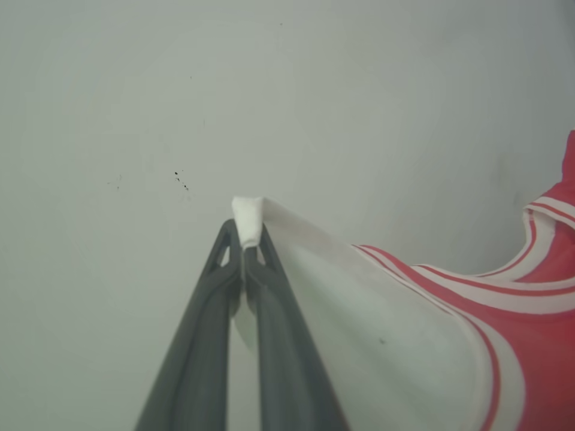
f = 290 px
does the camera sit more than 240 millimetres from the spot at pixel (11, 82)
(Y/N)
Y.

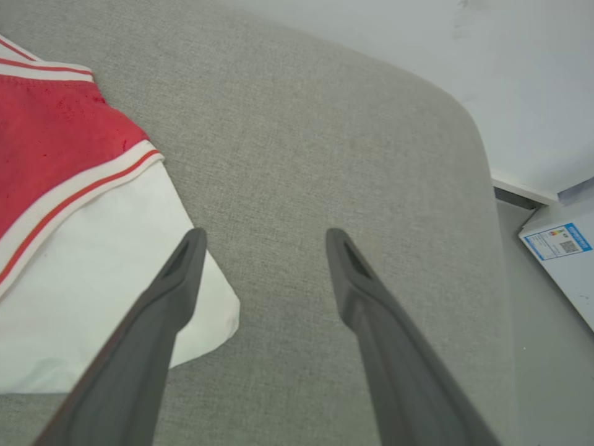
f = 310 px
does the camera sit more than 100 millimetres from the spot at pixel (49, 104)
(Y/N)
Y.

